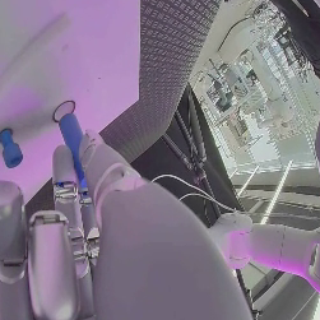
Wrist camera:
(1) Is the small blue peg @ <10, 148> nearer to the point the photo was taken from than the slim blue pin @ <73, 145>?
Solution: Yes.
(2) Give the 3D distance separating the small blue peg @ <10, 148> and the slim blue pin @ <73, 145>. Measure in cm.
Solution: Approx. 4.6cm.
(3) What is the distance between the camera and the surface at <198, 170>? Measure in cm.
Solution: Approx. 72.4cm.
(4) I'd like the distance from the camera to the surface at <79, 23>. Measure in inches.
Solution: Approx. 3.5in.
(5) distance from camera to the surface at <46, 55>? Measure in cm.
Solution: Approx. 8.4cm.
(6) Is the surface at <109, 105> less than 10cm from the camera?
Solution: No.
